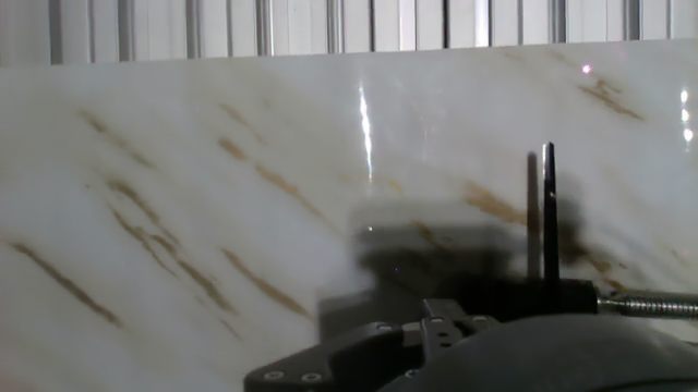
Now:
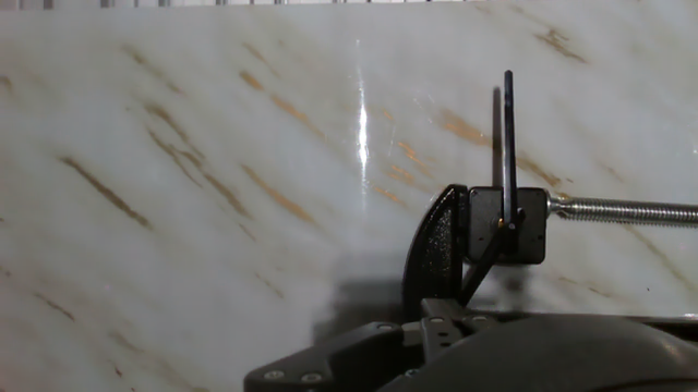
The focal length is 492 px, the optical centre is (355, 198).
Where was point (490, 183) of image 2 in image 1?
[524, 269]
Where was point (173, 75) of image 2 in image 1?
[140, 144]
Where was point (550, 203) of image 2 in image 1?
[600, 300]
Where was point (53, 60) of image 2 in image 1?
[1, 128]
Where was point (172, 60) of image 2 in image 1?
[138, 126]
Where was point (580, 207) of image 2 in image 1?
[637, 305]
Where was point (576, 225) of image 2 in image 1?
[630, 322]
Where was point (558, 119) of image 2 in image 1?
[609, 190]
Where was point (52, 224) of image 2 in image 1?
[8, 320]
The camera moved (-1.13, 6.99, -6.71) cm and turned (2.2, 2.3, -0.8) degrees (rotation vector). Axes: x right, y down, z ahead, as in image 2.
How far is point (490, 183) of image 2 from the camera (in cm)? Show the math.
In image 1: (524, 269)
Lens distortion: small
Corrected for the turn = (524, 269) rotated by (-2.2, -2.3, 0.8) degrees = (502, 290)
Parallax in y = 290 - 183 = 107 px
Pixels from centre = 290 - 198 = 92 px
Depth = (focal length * move down - pixels from centre * move ahead) / parallax = (492 * 6.99 - 92 * (-6.71)) / 107 = (3439.08 - (-617.32)) / 107 = 4056.4 / 107 = 37.9 cm
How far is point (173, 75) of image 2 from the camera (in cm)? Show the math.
In image 1: (140, 144)
Lens distortion: small
Corrected for the turn = (140, 144) rotated by (-2.2, -2.3, 0.8) degrees = (118, 159)
Parallax in y = 159 - 75 = 84 px
Pixels from centre = 159 - 198 = -39 px
Depth = (focal length * move down - pixels from centre * move ahead) / parallax = (492 * 6.99 - (-39) * (-6.71)) / 84 = (3439.08 - 261.69) / 84 = 3177.39 / 84 = 37.8 cm
